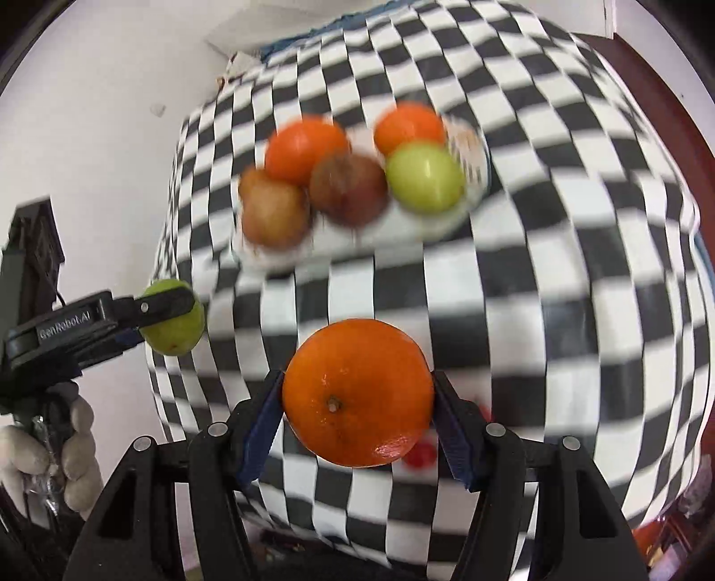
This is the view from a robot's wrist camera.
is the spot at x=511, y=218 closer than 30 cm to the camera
yes
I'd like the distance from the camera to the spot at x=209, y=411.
In camera coordinates, the spot at x=209, y=411 has a depth of 27.0 cm.
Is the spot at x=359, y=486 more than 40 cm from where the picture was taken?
no
